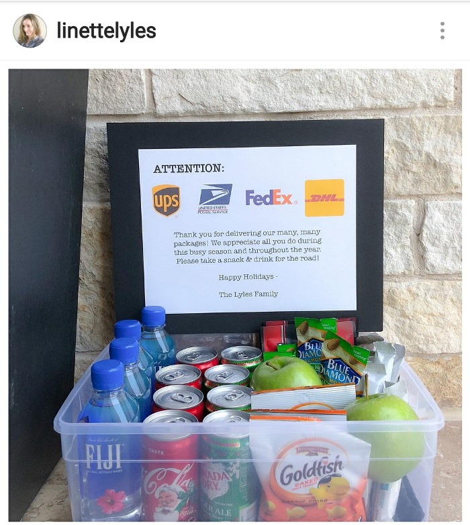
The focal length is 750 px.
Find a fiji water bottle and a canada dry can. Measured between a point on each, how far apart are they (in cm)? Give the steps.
Fiji water bottle: at (109, 449), depth ≈ 79.3 cm
Canada dry can: at (227, 473), depth ≈ 78.4 cm
Gap in the image plane ≈ 12.8 cm
Depth gap = 79.3 - 78.4 = 0.9 cm
Distance = √(gap in the image plane² + depth gap²) = √(12.8² + 0.9²) = 12.8 cm
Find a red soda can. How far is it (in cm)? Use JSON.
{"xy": [170, 469], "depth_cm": 78.9}
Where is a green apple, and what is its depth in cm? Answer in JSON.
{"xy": [389, 442], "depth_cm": 79.3}
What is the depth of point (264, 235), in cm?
102.6
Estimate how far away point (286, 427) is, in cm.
78.6
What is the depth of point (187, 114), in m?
1.03
